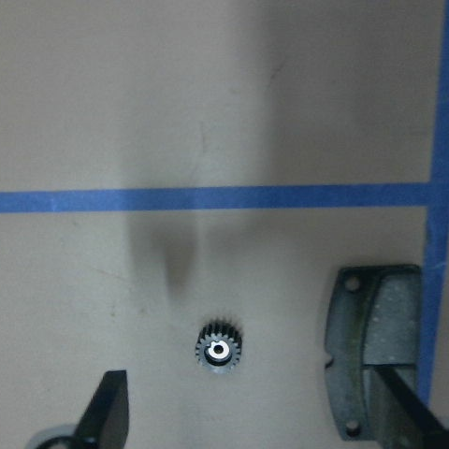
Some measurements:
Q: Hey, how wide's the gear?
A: around 23 mm
